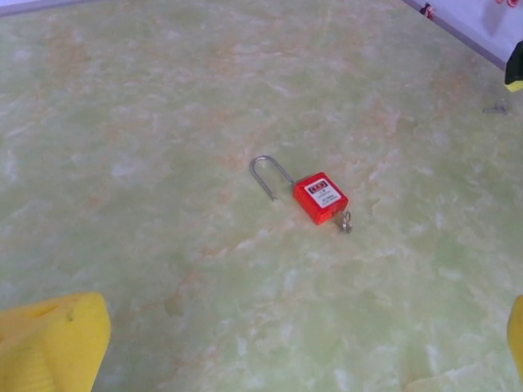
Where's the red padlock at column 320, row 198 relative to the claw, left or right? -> The answer is right.
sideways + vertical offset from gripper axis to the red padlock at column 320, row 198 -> It's 0.5 inches right and 6.3 inches down.
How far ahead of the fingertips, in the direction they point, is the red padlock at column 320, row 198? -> Roughly 10.8 inches.
